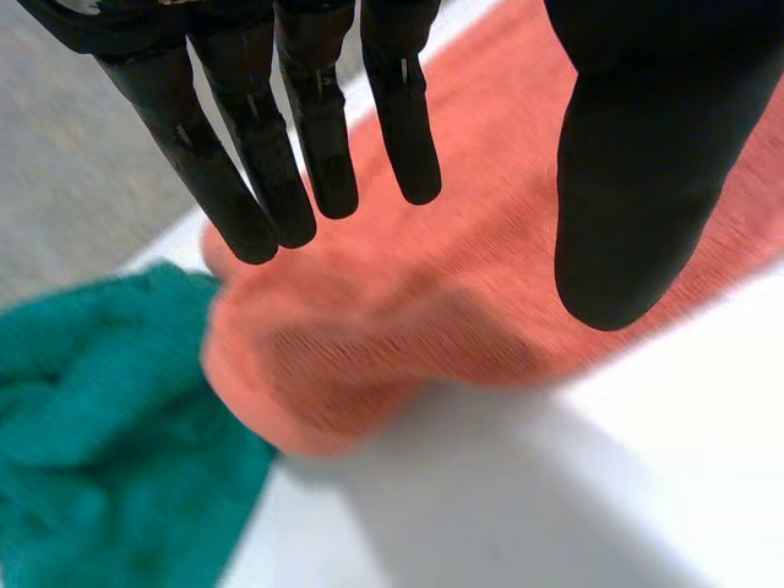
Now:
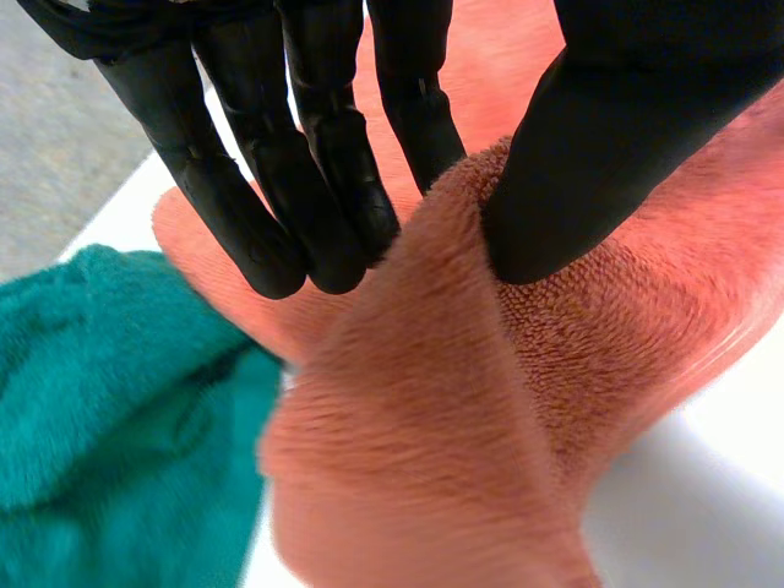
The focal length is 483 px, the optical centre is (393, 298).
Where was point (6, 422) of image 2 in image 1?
[68, 394]
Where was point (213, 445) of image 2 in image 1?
[228, 444]
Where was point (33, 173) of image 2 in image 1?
[118, 190]
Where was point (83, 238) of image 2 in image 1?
[151, 251]
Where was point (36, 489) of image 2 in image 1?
[83, 452]
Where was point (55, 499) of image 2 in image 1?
[93, 465]
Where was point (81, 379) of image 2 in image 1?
[134, 368]
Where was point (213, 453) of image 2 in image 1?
[227, 451]
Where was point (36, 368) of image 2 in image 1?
[99, 354]
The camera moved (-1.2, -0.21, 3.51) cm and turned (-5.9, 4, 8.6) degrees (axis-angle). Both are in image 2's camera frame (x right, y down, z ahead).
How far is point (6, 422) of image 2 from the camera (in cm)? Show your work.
Same point in image 1: (68, 394)
Lens distortion: small
Corrected for the turn = (68, 394) rotated by (5.9, -4, -8.6) degrees = (39, 398)
Parallax in x = 39 - 6 = 33 px
Pixels from centre = 39 - 393 = -354 px
Depth = (focal length · move right - pixels from centre · move ahead) / parallax = (483 · (-1.2) - (-354) · 3.51) / 33 = (-579.6 - (-1242.54)) / 33 = 662.94 / 33 = 20.1 cm
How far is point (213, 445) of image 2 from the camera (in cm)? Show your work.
Same point in image 1: (228, 444)
Lens distortion: small
Corrected for the turn = (228, 444) rotated by (5.9, -4, -8.6) degrees = (215, 419)
Parallax in y = 419 - 445 = -26 px
Pixels from centre = 419 - 298 = 121 px
Depth = (focal length · move down - pixels from centre · move ahead) / parallax = (483 · (-0.21) - 121 · 3.51) / (-26) = (-101.43 - 424.71) / (-26) = -526.14 / (-26) = 20.2 cm
